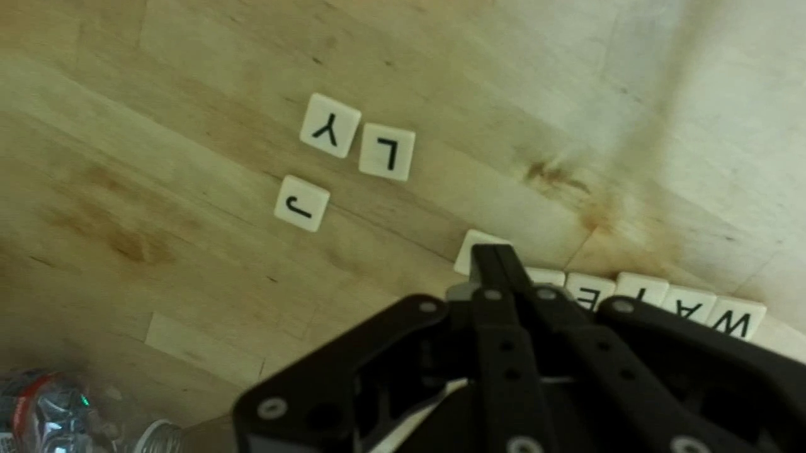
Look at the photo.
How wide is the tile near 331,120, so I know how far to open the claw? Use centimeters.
1.9 centimeters
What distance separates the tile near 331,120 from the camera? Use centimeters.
16.7 centimeters
